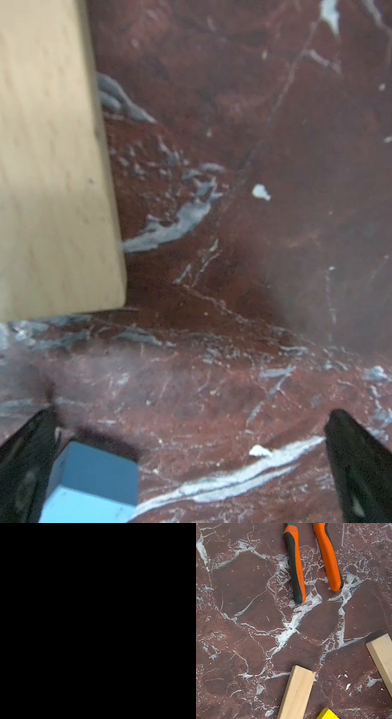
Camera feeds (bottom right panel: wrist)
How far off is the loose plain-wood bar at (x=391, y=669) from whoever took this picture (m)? 0.359 m
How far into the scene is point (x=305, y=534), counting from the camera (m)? 0.392 m
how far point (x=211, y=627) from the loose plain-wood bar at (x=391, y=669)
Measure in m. 0.256 m
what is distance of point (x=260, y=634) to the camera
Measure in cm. 32.5 cm
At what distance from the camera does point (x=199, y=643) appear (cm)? 29.4 cm
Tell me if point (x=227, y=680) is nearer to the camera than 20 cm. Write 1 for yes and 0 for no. 0
